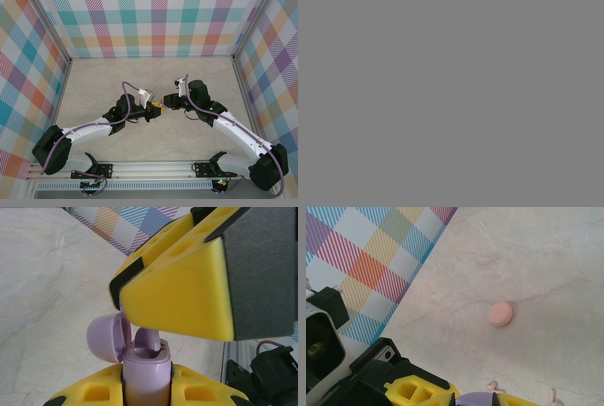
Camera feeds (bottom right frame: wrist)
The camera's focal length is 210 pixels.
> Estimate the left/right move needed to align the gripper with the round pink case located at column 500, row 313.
Should be 5.4 centimetres right.
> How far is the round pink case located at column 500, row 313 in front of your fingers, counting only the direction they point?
Something like 28.7 centimetres.
